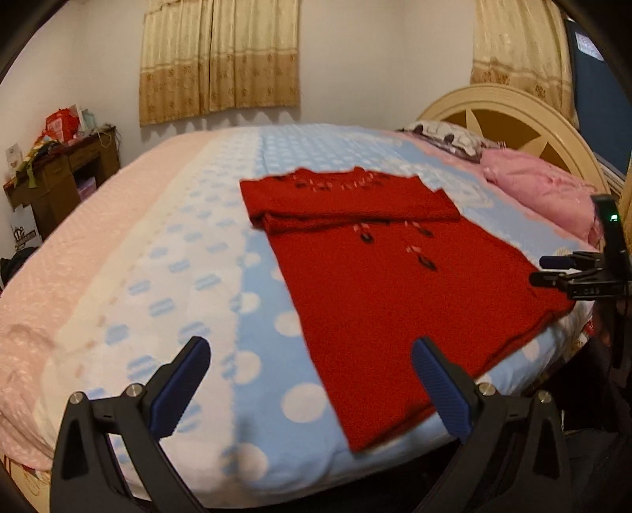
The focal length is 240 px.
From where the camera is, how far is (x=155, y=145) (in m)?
1.730

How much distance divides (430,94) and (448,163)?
1172 millimetres

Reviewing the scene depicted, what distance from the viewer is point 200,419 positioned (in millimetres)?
128

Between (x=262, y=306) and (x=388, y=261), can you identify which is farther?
(x=388, y=261)

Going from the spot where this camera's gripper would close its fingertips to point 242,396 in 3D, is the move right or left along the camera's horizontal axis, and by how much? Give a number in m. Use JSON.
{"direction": "left", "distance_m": 0.046}

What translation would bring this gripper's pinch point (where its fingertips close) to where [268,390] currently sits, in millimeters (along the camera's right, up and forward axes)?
(-27, -49, 21)

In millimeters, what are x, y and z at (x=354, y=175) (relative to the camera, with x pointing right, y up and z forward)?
(105, 216, 522)

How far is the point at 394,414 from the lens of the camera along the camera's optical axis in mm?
124

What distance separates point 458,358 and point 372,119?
2.468m

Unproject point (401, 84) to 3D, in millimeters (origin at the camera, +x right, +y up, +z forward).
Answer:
(861, 1729, 1647)

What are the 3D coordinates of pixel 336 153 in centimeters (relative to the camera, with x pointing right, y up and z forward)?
(8.7, 36.9, 70.4)

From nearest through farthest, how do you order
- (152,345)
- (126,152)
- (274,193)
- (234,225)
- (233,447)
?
(233,447)
(152,345)
(234,225)
(274,193)
(126,152)

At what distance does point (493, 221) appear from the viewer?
1.329ft

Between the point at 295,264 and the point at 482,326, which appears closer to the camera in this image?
the point at 482,326

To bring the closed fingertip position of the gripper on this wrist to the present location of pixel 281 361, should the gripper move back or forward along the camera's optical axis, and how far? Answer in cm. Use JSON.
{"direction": "forward", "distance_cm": 4.2}

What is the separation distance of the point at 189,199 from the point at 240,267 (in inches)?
10.34

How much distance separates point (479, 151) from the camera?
88.5cm

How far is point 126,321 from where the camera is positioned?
18.7 centimetres

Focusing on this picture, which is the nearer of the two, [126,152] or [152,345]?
[152,345]

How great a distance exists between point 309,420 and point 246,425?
0.041 m

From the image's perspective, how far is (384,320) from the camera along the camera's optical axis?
0.194 metres

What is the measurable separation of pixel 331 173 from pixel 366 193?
5.03 inches

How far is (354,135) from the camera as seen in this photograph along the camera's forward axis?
3.257 feet

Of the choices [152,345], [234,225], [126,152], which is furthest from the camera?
[126,152]

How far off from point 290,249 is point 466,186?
2.084ft

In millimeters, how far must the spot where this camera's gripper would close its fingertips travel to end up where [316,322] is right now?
64

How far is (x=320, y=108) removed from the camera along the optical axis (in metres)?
1.885
